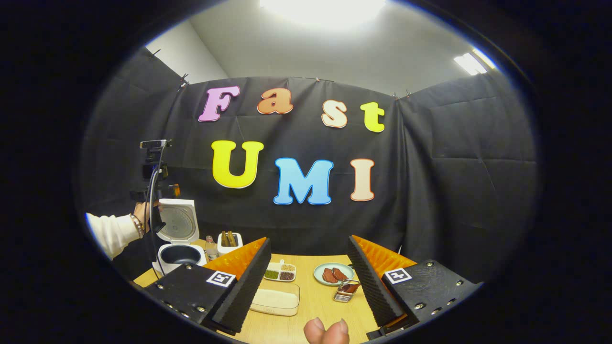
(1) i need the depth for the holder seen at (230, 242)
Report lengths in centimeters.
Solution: Close to 59.5 centimeters.
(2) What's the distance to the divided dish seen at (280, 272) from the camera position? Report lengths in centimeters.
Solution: Around 61.6 centimeters.
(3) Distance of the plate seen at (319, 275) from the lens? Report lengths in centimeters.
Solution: About 60.5 centimeters from the camera.
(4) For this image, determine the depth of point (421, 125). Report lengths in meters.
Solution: It's about 0.799 meters away.
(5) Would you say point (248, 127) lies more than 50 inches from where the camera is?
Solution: no
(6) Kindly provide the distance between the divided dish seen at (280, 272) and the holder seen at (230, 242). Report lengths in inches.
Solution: roughly 11.9 inches
